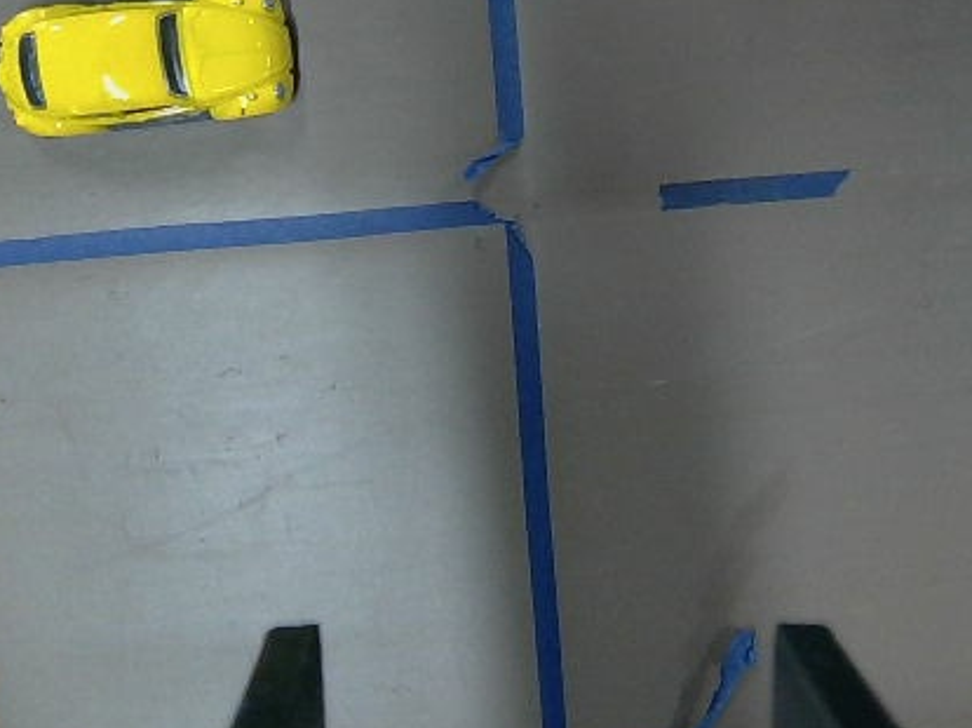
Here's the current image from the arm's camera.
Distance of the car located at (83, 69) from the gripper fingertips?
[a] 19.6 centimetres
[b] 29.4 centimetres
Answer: b
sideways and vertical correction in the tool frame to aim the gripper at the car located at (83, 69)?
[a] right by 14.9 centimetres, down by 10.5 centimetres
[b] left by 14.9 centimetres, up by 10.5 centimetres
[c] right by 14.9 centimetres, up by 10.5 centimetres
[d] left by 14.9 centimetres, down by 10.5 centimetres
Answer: b
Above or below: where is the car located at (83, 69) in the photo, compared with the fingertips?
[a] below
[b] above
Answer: b
